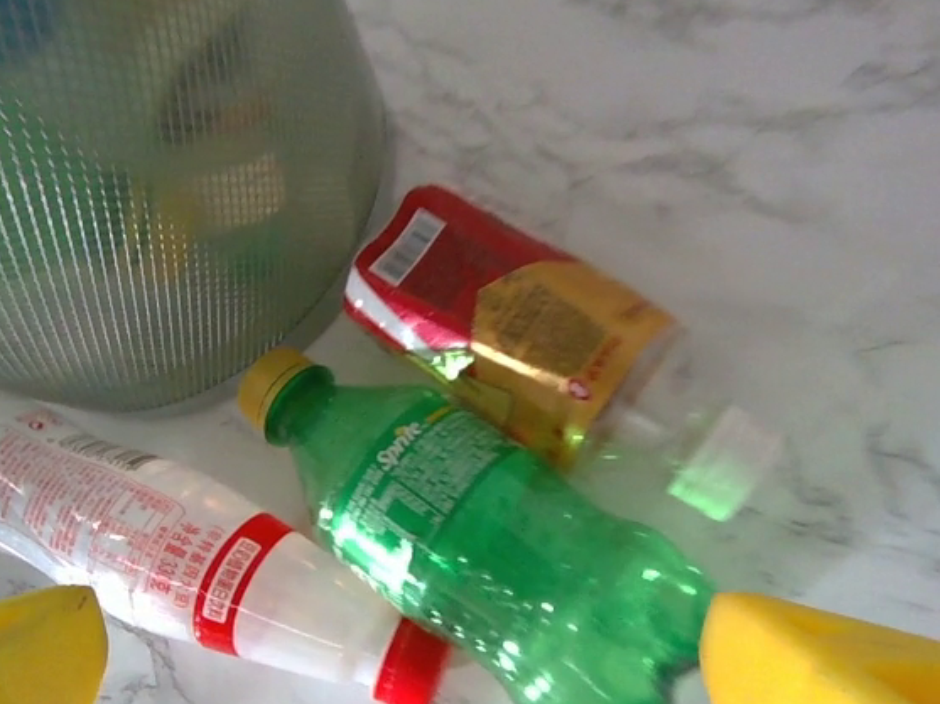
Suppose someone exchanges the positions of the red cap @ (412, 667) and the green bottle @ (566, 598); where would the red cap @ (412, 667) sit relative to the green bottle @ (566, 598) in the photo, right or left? right
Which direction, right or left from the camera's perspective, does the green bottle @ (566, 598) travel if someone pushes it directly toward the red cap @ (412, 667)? left
